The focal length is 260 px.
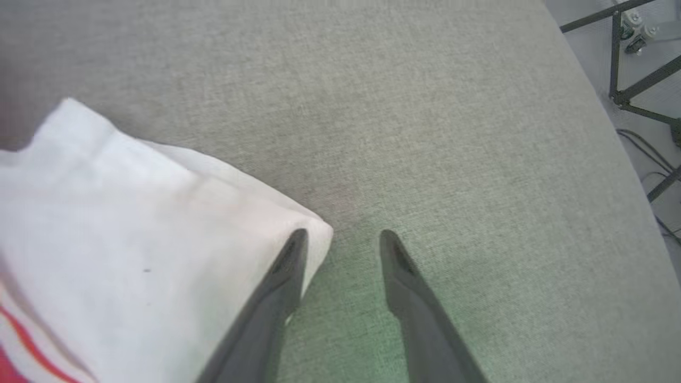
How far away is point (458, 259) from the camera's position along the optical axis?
5.21 inches

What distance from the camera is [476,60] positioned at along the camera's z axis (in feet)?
0.560

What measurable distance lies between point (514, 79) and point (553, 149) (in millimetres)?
52

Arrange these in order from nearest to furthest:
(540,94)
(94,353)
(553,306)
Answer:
(94,353), (553,306), (540,94)

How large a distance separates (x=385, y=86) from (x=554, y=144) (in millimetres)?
113

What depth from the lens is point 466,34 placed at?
0.578ft

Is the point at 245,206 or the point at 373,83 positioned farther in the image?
the point at 373,83

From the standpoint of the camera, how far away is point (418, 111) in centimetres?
15.2

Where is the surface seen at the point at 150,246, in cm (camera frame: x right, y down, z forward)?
(-7.9, 2.3, 10.8)

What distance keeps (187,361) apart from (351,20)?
199 mm

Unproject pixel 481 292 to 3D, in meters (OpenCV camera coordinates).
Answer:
(0.070, 0.050, 0.130)

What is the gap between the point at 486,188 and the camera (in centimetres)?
14.5

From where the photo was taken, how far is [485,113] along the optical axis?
6.27 inches

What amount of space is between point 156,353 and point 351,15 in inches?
8.10

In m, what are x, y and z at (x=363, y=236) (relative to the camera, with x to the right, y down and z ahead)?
(0.011, 0.022, 0.128)

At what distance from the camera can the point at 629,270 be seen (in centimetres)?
14.7

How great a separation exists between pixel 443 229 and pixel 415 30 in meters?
0.130

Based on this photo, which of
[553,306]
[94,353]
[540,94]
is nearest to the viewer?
[94,353]

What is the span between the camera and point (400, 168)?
14.0 cm

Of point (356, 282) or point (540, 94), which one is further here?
point (540, 94)

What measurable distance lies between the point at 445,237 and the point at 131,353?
148mm

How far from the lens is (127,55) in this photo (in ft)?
0.447

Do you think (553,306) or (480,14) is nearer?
(553,306)
